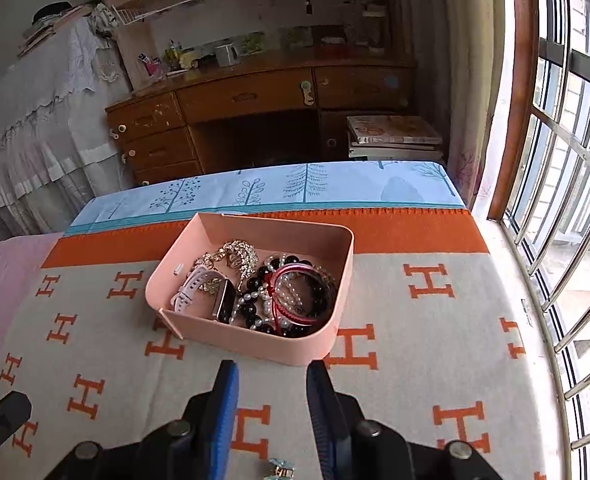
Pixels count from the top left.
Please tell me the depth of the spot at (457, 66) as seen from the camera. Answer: 53.5 cm.
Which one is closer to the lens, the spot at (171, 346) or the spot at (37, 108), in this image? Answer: The spot at (171, 346).
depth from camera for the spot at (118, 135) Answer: 110.7 cm.
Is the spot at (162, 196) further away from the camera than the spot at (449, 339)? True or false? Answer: True.
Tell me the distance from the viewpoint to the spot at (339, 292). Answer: 23.4 cm.
